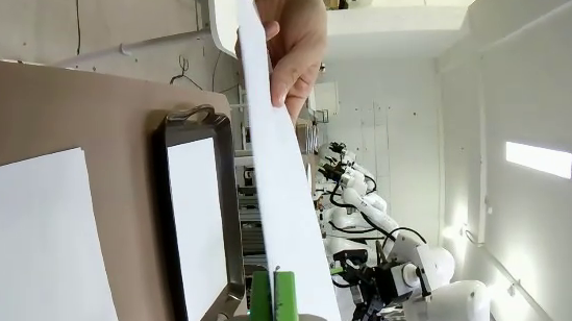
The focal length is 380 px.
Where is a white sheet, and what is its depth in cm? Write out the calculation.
Location: (194, 178)
Endpoints: (189, 142), (207, 309)
Span in the image = sqrt((207 - 189)^2 + (309 - 142)^2) = 168 px
Real span: about 28.8 cm
Distance = focal length * real span / span in the image = 380 * 28.8 / 168 = 65.1 cm
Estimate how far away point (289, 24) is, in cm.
28.0
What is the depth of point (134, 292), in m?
0.430
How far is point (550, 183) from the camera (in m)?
2.160
